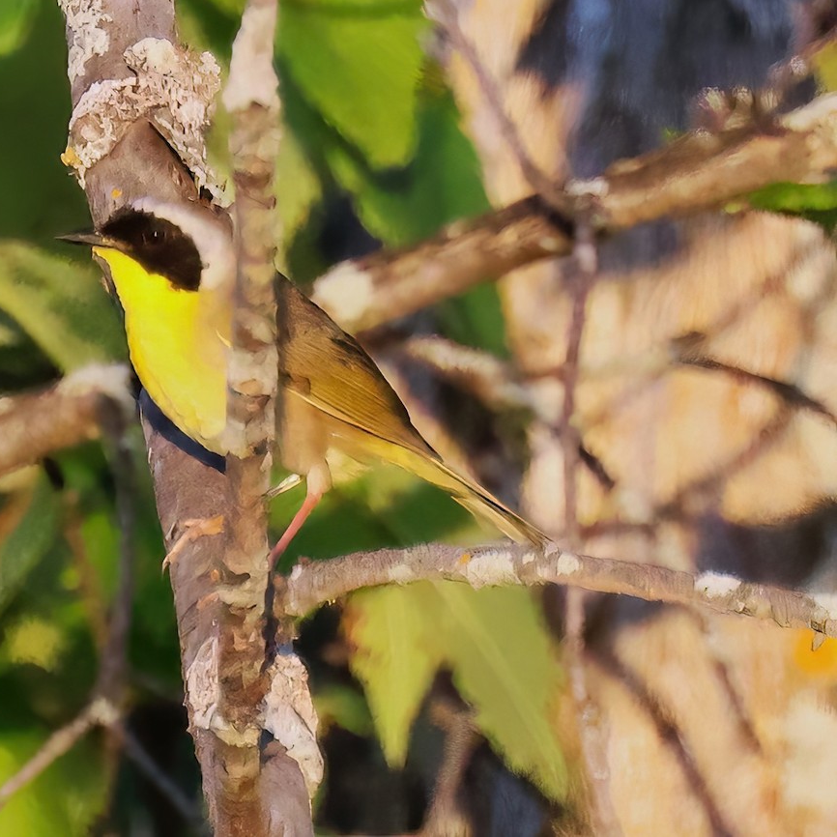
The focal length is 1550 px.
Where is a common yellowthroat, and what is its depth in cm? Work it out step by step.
Pixel: (309, 360)
Endpoints: (70, 235), (539, 545)
Size in the image = √((539 - 70)² + (545 - 235)²) = 562 px
Physical size ≈ 10.8 cm
Depth = focal length × physical size / size in the image = 1550 × 10.8 / 562 = 29.8 cm
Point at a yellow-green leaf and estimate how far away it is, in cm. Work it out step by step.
Pixel: (476, 661)
Endpoints: (350, 600), (565, 765)
Size in the image = √((565 - 350)² + (765 - 600)²) = 271 px
Physical size ≈ 5.7 cm
Depth = focal length × physical size / size in the image = 1550 × 5.7 / 271 = 32.6 cm
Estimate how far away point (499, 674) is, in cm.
32.3
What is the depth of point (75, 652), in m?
0.34
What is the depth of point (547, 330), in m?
0.35
